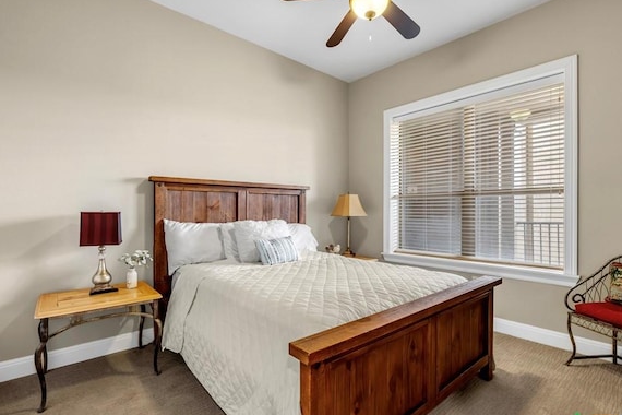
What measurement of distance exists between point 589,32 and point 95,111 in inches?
159

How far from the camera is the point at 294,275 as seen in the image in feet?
7.33

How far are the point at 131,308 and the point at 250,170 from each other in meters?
1.76

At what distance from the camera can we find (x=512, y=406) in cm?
187

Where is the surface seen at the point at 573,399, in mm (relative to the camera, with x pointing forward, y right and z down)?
(1936, 1629, 1188)

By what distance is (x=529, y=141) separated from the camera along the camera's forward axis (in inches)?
117

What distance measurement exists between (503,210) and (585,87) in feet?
3.93

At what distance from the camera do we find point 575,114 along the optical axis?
103 inches

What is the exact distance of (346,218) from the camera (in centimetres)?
455

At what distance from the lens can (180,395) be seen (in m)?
2.01

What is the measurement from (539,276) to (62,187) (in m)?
4.02

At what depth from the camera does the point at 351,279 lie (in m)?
2.13

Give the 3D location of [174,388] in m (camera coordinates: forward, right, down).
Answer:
(2.09, -0.90, 1.19)

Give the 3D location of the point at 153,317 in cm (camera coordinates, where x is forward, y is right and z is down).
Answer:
(227, -112, 78)

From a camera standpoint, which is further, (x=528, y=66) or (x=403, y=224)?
(x=403, y=224)

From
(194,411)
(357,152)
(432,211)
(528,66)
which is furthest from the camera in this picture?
(357,152)

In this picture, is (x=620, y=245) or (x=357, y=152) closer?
(x=620, y=245)

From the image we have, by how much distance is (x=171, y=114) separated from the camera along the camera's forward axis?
9.72 feet

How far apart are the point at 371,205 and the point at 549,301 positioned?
7.09 feet

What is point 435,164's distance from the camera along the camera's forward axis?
3725mm

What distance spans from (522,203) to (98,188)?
3.76 meters

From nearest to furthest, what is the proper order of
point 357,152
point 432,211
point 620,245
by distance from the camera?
point 620,245
point 432,211
point 357,152

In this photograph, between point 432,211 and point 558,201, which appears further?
point 432,211
